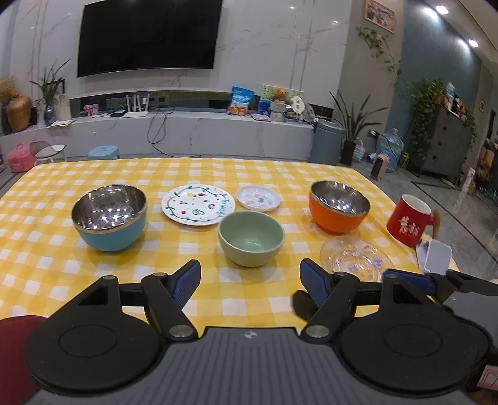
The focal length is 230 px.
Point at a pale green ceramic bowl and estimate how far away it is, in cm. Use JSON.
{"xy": [250, 238], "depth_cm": 39.0}
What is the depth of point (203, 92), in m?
1.818
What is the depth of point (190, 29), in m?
1.397
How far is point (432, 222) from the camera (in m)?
0.411
